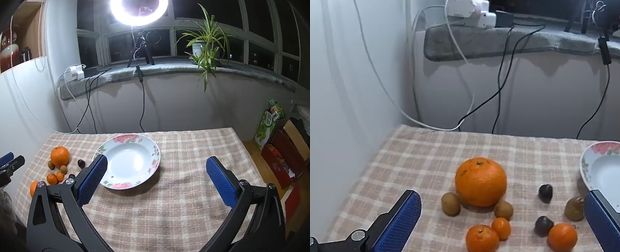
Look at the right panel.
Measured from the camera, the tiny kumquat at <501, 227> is 0.229 meters away.
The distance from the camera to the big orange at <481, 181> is 0.257 meters.
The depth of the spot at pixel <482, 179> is 0.258 meters.
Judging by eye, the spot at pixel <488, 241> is 0.205 meters from the camera.
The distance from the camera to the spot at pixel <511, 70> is 0.490 meters.
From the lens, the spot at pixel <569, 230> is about 0.194 meters away.
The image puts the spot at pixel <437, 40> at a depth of 0.472 meters.
